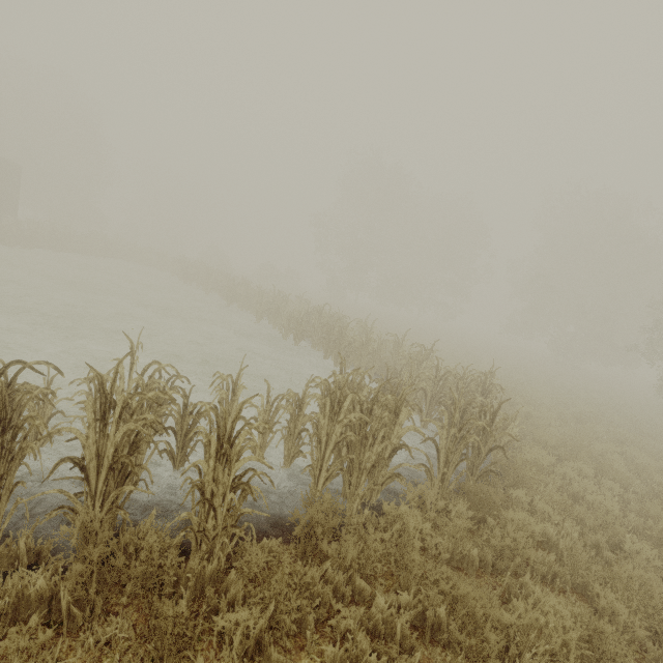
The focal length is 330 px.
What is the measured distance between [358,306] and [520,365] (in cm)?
2395

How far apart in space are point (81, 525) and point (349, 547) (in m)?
2.64

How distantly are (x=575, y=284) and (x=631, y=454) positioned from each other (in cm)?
2829

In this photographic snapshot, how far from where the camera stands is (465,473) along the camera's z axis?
6957 mm

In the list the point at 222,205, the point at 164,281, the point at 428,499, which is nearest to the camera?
the point at 428,499

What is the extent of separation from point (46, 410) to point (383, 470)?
4.87 metres

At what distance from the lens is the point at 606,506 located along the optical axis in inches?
244

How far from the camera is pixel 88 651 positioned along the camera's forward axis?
254cm

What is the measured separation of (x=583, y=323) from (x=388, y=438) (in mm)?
32362

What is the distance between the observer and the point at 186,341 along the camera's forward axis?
12.1m

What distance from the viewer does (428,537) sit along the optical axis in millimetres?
4281

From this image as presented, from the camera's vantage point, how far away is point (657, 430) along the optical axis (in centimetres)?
1331

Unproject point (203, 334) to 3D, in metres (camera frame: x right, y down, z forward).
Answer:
(-5.22, 0.11, 13.52)

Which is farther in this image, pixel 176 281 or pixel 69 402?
pixel 176 281

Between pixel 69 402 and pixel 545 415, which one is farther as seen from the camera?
pixel 545 415

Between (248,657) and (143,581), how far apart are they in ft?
3.86

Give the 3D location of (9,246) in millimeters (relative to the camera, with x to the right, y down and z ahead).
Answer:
(-21180, -5628, 21828)

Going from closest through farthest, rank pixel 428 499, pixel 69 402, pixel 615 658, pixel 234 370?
1. pixel 615 658
2. pixel 428 499
3. pixel 69 402
4. pixel 234 370

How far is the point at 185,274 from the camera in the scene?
85.4ft

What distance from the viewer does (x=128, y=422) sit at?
3352 millimetres

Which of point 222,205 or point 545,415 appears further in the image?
point 222,205
